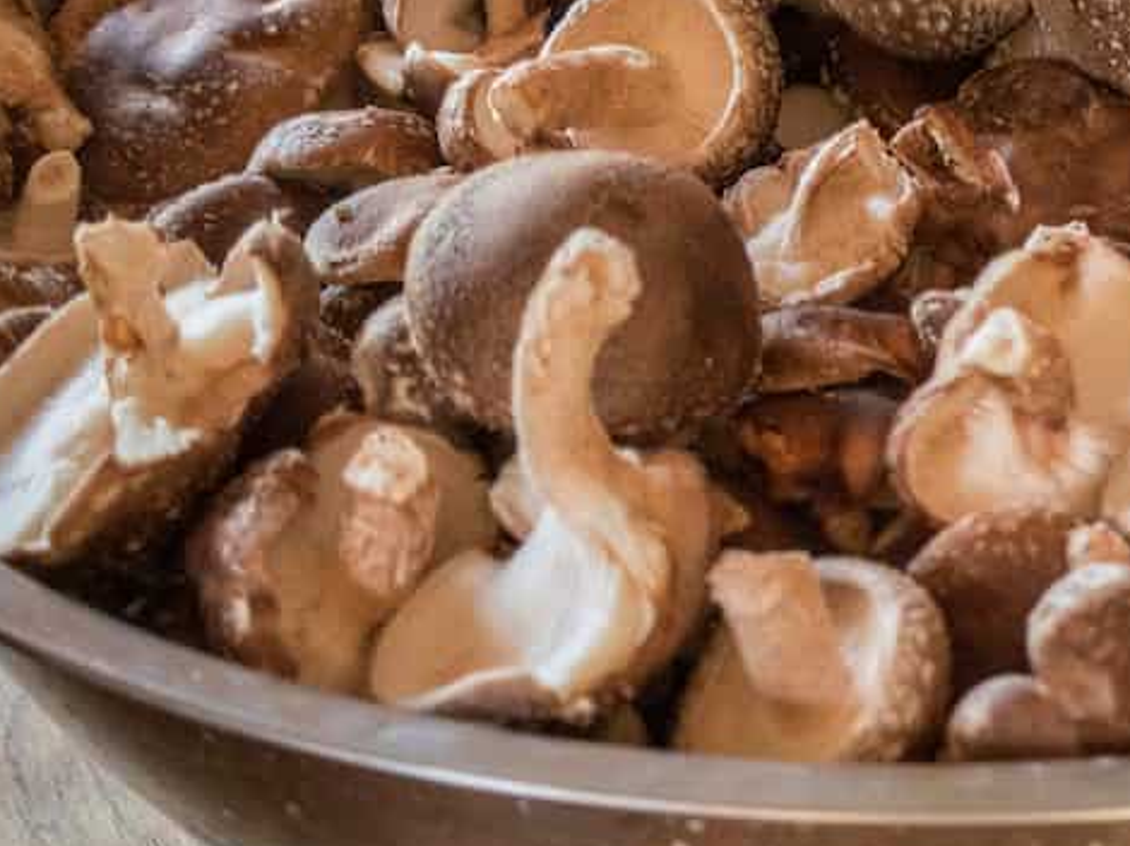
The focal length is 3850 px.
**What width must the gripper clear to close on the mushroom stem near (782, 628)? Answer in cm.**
Approx. 1.5 cm.

